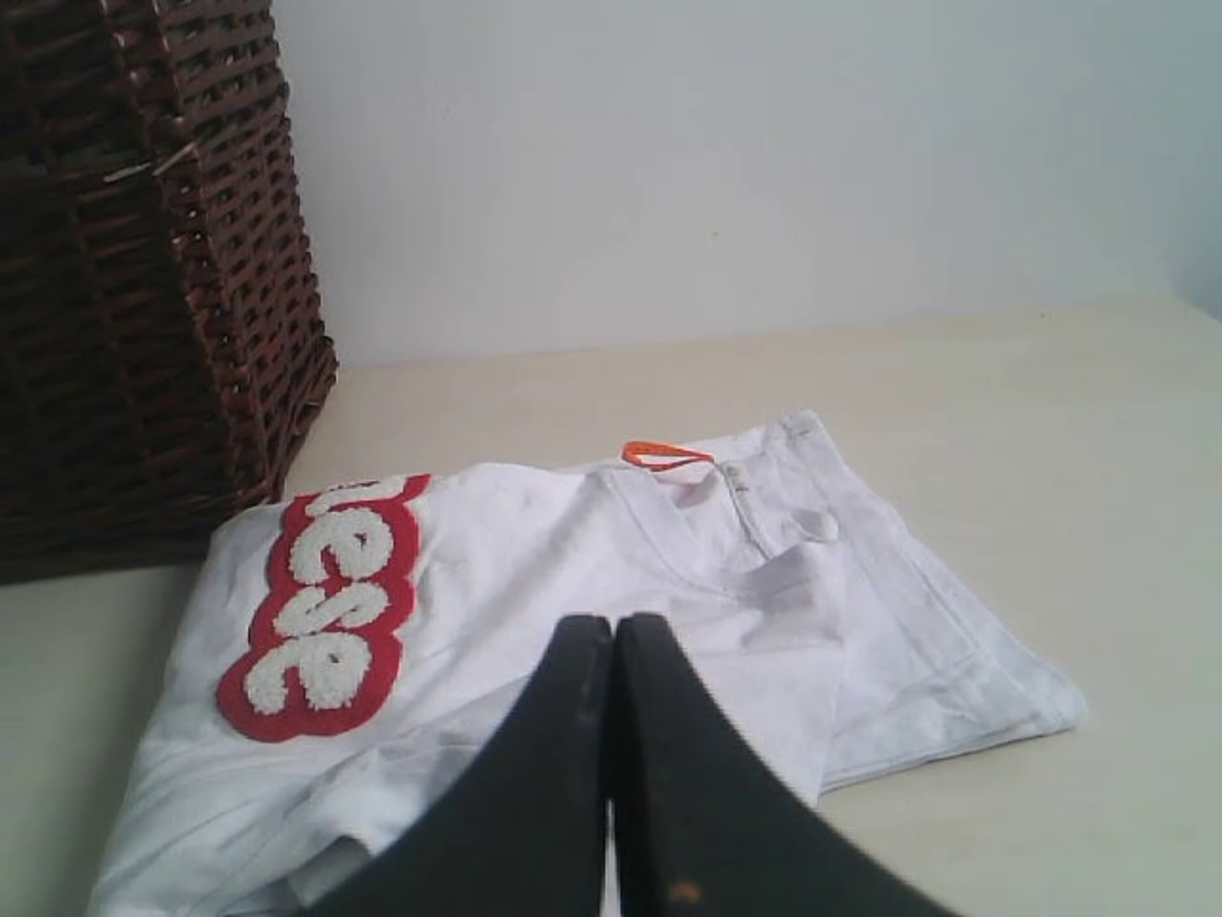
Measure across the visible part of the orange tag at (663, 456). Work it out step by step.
True size ≈ 5.2 cm
Edges: (621, 456), (711, 456)
Size in the image = 711 − 621 = 90 px
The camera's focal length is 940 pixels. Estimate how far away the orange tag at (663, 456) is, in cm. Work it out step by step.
Distance = focal length × true size ÷ size in the image = 940 × 5.2 ÷ 90 = 54.3 cm
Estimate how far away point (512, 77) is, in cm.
60.6
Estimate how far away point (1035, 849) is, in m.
0.32
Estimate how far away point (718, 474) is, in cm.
52.8
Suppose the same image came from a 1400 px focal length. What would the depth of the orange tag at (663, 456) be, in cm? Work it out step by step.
Distance = focal length × true size ÷ size in the image = 1400 × 5.2 ÷ 90 = 80.9 cm
